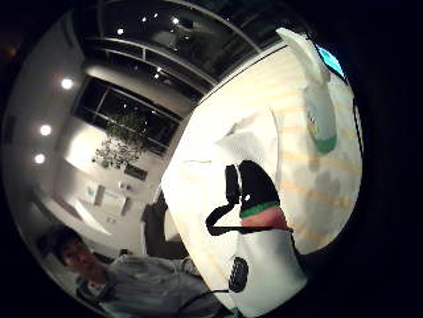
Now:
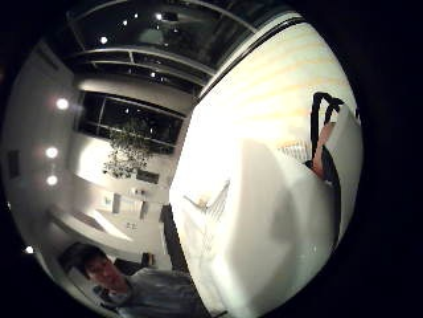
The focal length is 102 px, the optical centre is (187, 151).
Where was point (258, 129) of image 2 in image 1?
[245, 111]
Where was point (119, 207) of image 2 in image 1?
[102, 200]
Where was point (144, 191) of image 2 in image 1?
[130, 186]
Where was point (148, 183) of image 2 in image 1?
[135, 179]
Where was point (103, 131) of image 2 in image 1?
[99, 120]
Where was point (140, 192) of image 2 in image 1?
[126, 187]
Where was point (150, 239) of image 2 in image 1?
[129, 237]
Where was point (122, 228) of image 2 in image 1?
[101, 222]
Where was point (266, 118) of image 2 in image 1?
[251, 105]
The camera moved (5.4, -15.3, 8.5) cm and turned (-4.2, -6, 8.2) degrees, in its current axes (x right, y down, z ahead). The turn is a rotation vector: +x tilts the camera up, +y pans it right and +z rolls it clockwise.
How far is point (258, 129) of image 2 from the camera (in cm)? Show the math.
Same point in image 1: (245, 111)
Lens distortion: too large to triangulate
Estimated depth ≈ 22.2 cm
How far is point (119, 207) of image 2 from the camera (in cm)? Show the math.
Same point in image 1: (102, 200)
Lens distortion: too large to triangulate
Estimated depth ≈ 275.5 cm
